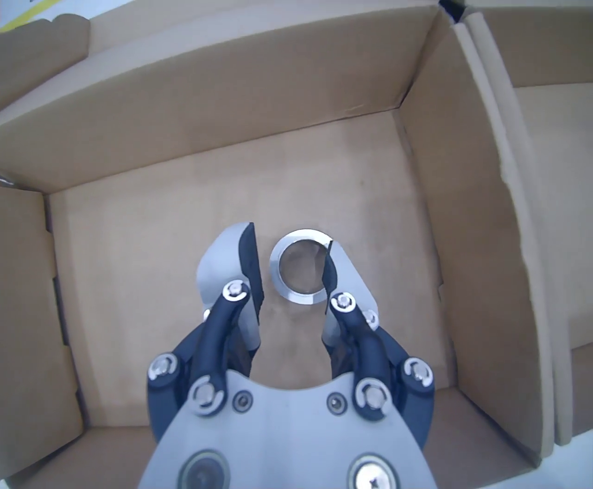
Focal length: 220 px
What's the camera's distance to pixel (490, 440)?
10.2 centimetres.
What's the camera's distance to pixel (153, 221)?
16.8 centimetres.
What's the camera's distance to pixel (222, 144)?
16.2 centimetres.
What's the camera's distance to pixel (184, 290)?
16.5 centimetres.
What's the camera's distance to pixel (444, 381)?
14.7 centimetres.
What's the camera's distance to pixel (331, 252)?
11.4 centimetres.
